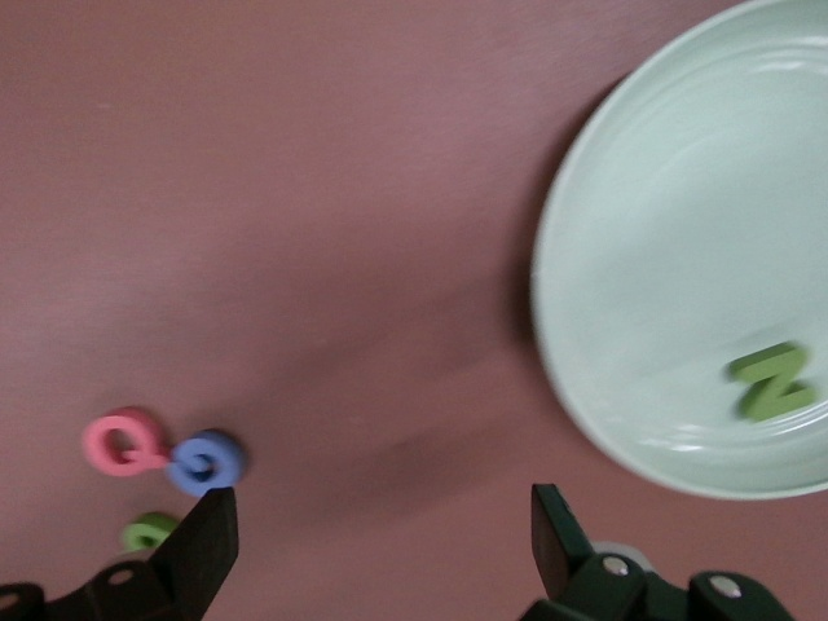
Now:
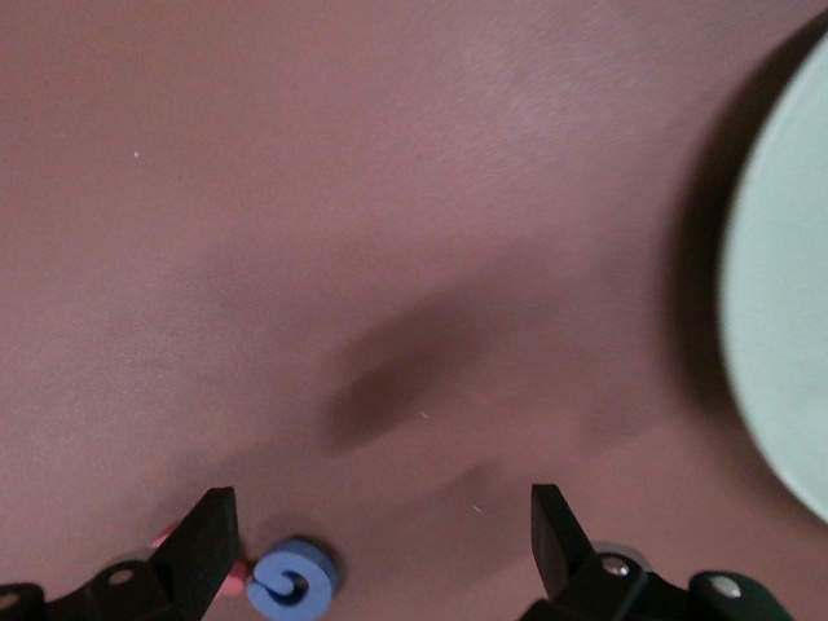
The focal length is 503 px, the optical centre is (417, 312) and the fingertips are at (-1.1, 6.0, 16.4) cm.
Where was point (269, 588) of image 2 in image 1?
[186, 466]
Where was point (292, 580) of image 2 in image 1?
[205, 462]
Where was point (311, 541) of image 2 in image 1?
[225, 433]
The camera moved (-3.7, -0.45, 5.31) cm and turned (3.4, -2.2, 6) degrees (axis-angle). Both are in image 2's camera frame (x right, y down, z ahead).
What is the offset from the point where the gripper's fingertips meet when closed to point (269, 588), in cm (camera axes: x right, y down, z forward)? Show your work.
Same point in image 1: (186, 466)
Lens distortion: small
Without the rotation = (186, 466) rotated by (-3.4, 2.2, -6) degrees = (223, 519)
Parallax in y = 519 - 588 = -69 px
Pixels from centre = 519 - 312 = 207 px
Depth = (focal length * move down - pixels from centre * move ahead) / parallax = (503 * (-0.45) - 207 * 5.31) / (-69) = (-226.35 - 1099.17) / (-69) = -1325.52 / (-69) = 19.2 cm
Right of the camera = (x - centre x) * depth / focal length = (269 - 417) * 19.2 / 503 = -5.6 cm
Down from the camera = (y - centre y) * depth / focal length = (588 - 312) * 19.2 / 503 = 10.5 cm
Offset = (right, down, depth) - fingertips = (-5.6, 10.5, 19.2) - (-1.1, 6.0, 16.4) = (-4.5, 4.5, 2.8) cm
Would the fingertips close on that exact spot? no
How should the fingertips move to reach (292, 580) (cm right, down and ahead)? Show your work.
Same point in image 1: (205, 462)
Lens distortion: small
Without the rotation = (205, 462) rotated by (-3.4, 2.2, -6) degrees = (242, 513)
Parallax in y = 513 - 580 = -67 px
Pixels from centre = 513 - 312 = 201 px
Depth = (focal length * move down - pixels from centre * move ahead) / parallax = (503 * (-0.45) - 201 * 5.31) / (-67) = (-226.35 - 1067.31) / (-67) = -1293.66 / (-67) = 19.3 cm
Right of the camera ≈ -4.9 cm
Down from the camera ≈ 10.4 cm
Offset = (right, down, depth) - fingertips = (-4.9, 10.4, 19.3) - (-1.1, 6.0, 16.4) = (-3.8, 4.4, 2.9) cm
Would the fingertips close on that exact spot? no
